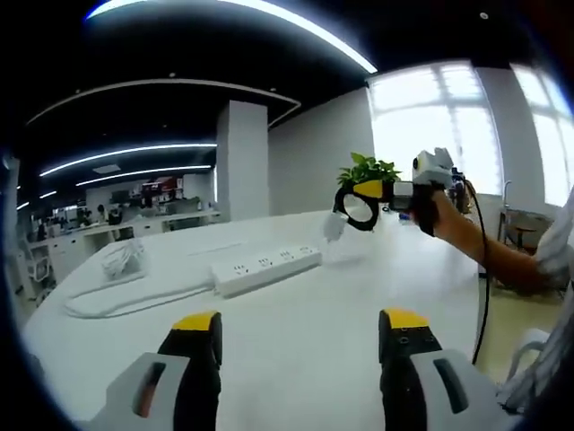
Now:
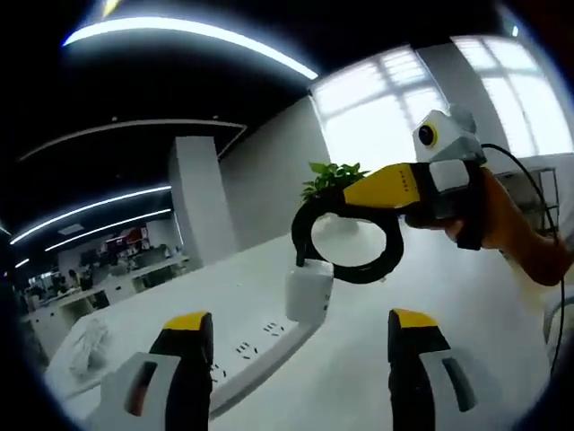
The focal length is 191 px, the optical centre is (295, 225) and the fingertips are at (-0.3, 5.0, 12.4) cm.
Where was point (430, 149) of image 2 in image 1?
[416, 172]
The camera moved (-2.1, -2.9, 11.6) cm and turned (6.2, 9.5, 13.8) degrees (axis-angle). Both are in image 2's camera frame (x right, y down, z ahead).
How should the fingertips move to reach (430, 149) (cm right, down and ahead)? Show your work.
Match in image 1: (416, 172)
Lens distortion: too large to triangulate
Depth by eye ≈ 15.1 cm
Right of the camera ≈ 14.3 cm
Down from the camera ≈ -7.9 cm
From the fingertips = (right, down, depth) - fingertips = (14.3, -7.9, 15.1) - (-0.3, 5.0, 12.4) = (14.6, -12.9, 2.7) cm
Between the fingers? no
